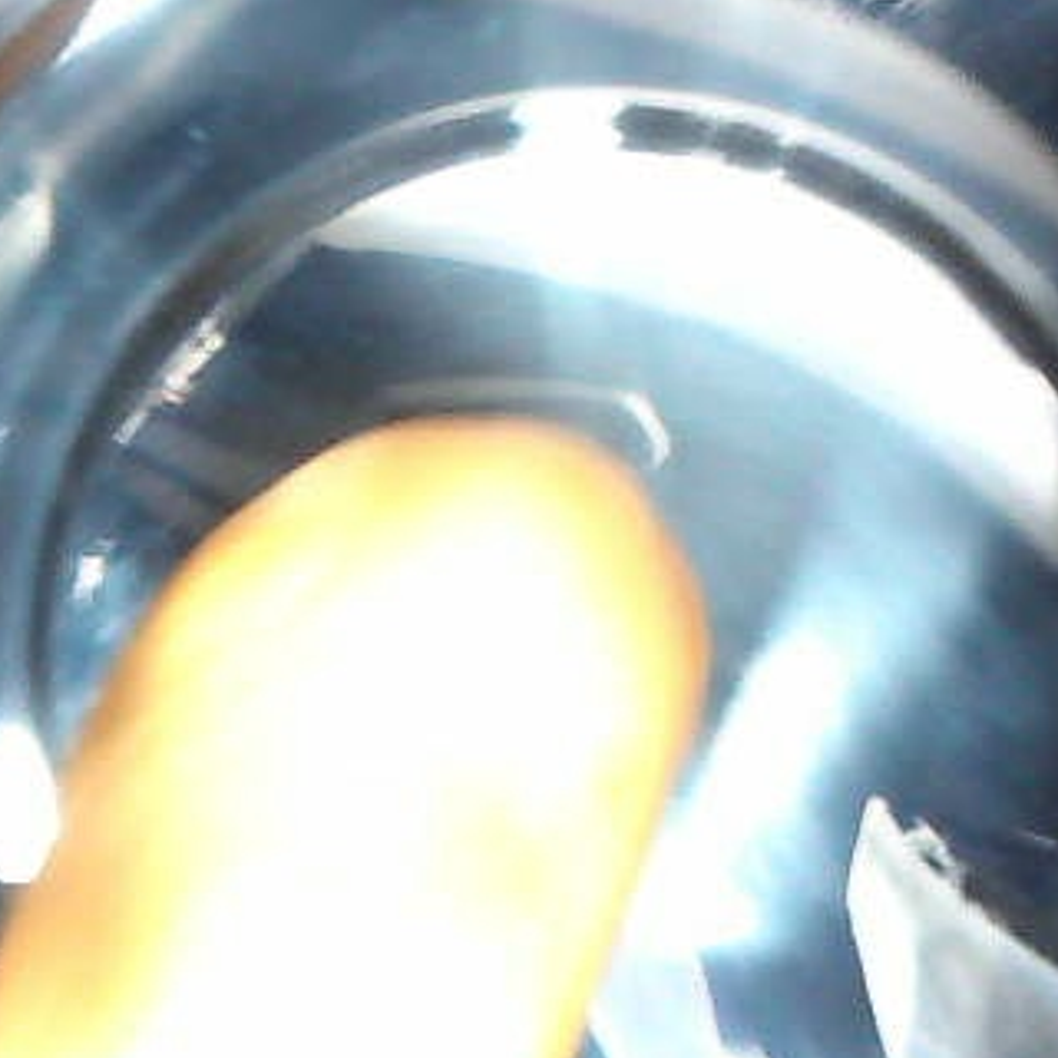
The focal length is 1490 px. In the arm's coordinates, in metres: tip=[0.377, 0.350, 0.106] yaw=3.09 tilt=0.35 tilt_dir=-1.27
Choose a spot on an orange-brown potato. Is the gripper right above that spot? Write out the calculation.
Orange-brown potato: at (348, 841)
Going straight down, the gripper lands at: (371, 858)
Offset right in the picture ~ 0.001 m
Offset up in the picture ~ 0.005 m
Picture right, in the arm's axes = (cos(yaw), sin(yaw)) = (cos(3.09), sin(3.09)) = (-0.999, 0.052)
Picture up, in the arm's axes = (-sin(yaw), cos(yaw)) = (-0.052, -0.999)
Move = offset right * picture right + offset up * picture up = 0.001 * (-0.999, 0.052) + 0.005 * (-0.052, -0.999) = (-0.001, -0.005) m
Target = tip + move = (0.377, 0.350) + (-0.001, -0.005) = (0.376, 0.345) m
Distance to move = sqrt((-0.001)**2 + (-0.005)**2) = 0.005 m
Lined up (within 0.02 m)? 0.005 < 0.02, so yes
